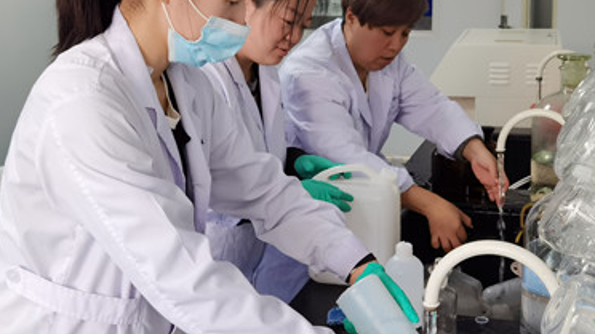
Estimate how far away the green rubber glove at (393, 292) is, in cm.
122.0
